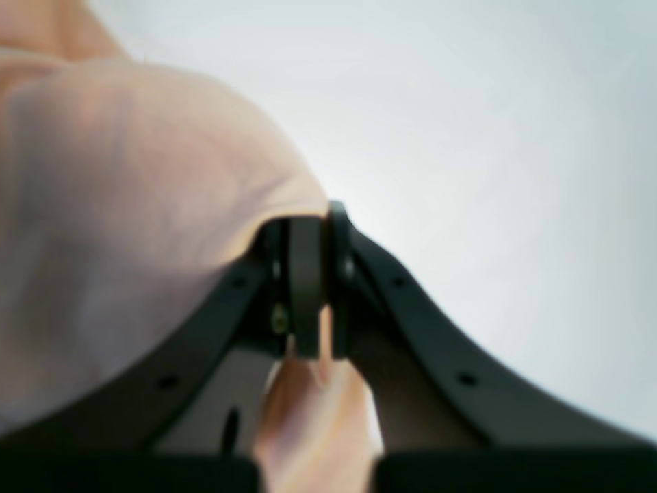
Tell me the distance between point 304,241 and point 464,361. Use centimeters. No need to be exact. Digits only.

5

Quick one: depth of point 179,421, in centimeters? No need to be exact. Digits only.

5

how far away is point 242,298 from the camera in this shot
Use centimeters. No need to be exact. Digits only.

8

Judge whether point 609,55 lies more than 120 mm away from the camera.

yes

